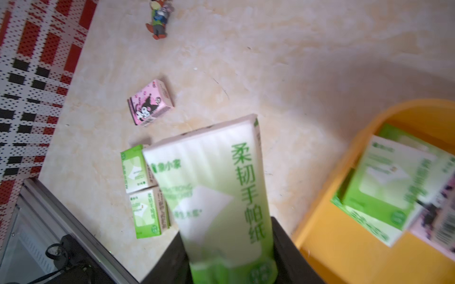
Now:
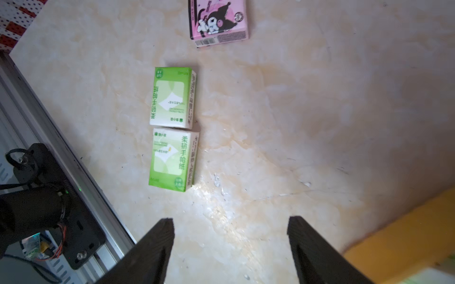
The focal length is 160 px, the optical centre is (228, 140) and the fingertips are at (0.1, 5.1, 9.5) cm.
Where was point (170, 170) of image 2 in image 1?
[146, 222]
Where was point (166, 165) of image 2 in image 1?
[143, 219]
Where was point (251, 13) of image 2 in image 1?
[171, 89]
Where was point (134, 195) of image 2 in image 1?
[135, 250]
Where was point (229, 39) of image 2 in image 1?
[161, 113]
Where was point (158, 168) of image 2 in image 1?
[139, 223]
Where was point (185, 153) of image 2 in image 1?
[152, 205]
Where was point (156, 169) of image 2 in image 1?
[138, 224]
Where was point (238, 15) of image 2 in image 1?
[157, 99]
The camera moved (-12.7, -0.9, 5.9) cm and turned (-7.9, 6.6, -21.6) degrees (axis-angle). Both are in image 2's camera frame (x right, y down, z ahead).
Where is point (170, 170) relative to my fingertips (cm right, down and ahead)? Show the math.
In image 1: (146, 222)
Lens distortion: small
Without the rotation = (146, 222) rotated by (7.9, -6.6, 21.6) degrees = (104, 162)
Disparity in x = 104 − 170 = -66 px
Pixels from centre = 104 − 228 = -124 px
Depth = (focal length × move right − pixels from centre × move ahead) ÷ disparity = (160 × (-12.7) − (-124) × 5.9) ÷ (-66) = (-2032 − (-731.6)) ÷ (-66) = -1300.4 ÷ (-66) = 19.7 cm
Right of the camera ≈ -7.2 cm
Down from the camera ≈ 3.5 cm
From the fingertips = (right, down, depth) − fingertips = (-7.2, 3.5, 19.7) − (0.1, 5.1, 9.5) = (-7.3, -1.6, 10.2) cm
Between the fingers? no
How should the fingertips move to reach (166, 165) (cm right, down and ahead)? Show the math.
In image 1: (143, 219)
Lens distortion: small
Without the rotation = (143, 219) rotated by (7.9, -6.6, 21.6) degrees = (102, 158)
Disparity in x = 102 − 166 = -64 px
Pixels from centre = 102 − 228 = -126 px
Depth = (focal length × move right − pixels from centre × move ahead) ÷ disparity = (160 × (-12.7) − (-126) × 5.9) ÷ (-64) = (-2032 − (-743.4)) ÷ (-64) = -1288.6 ÷ (-64) = 20.1 cm
Right of the camera ≈ -7.8 cm
Down from the camera ≈ 3.0 cm
From the fingertips = (right, down, depth) − fingertips = (-7.8, 3.0, 20.1) − (0.1, 5.1, 9.5) = (-7.9, -2.1, 10.6) cm
Between the fingers? no
